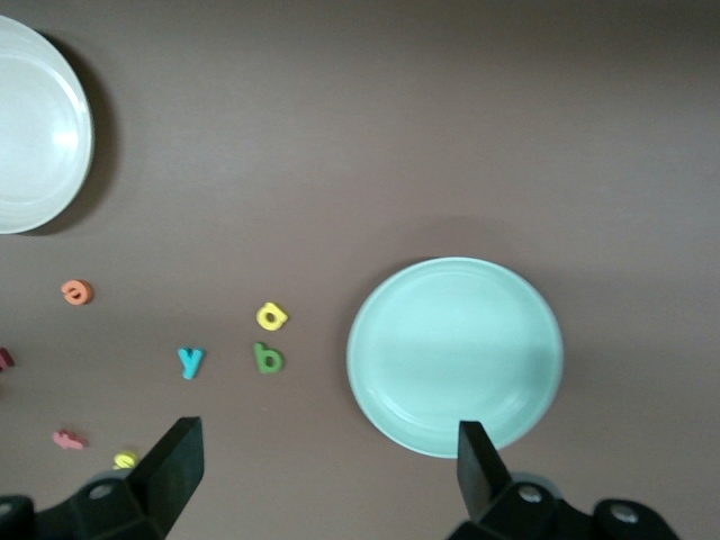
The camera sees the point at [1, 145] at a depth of 42.5 centimetres.
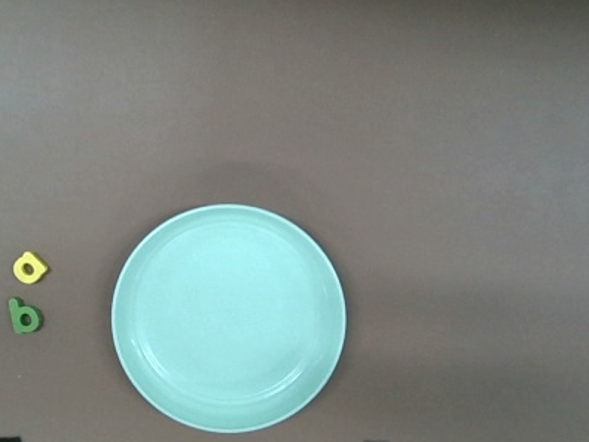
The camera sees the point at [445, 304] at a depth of 52.2 centimetres.
